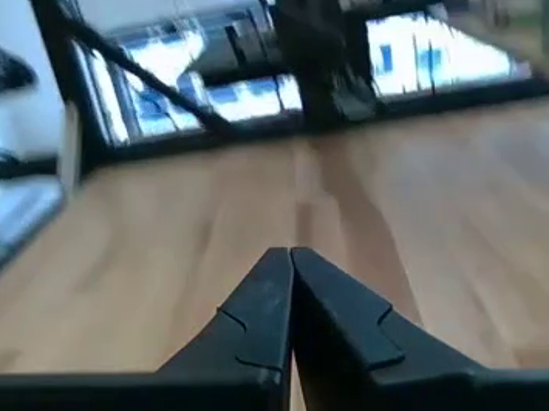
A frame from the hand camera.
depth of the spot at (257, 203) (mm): 565
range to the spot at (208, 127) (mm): 766
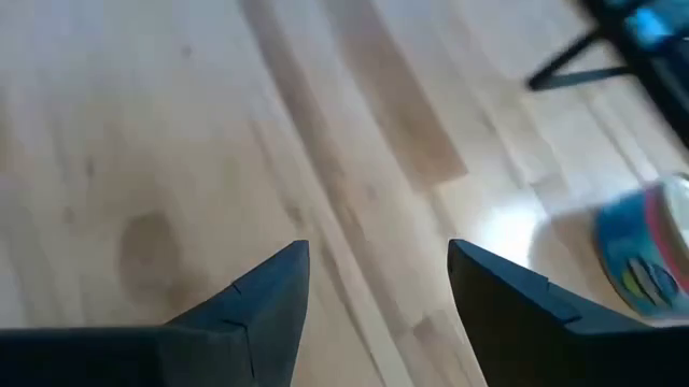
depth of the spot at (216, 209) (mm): 122
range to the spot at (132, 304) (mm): 100
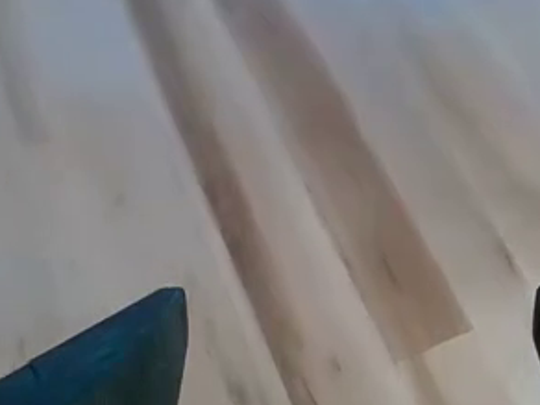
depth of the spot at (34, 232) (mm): 203
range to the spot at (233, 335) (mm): 205
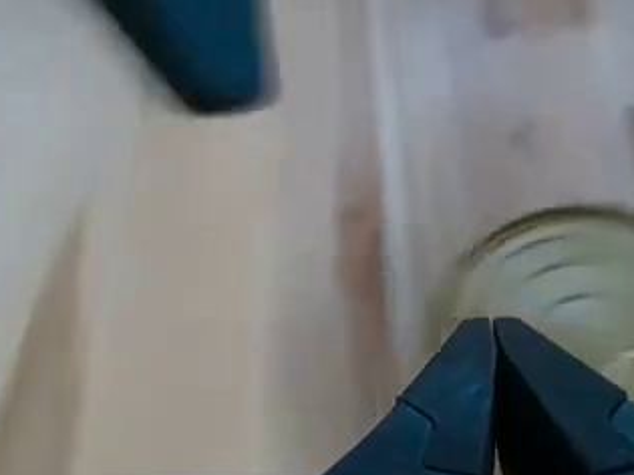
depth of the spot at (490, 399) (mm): 75
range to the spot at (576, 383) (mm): 75
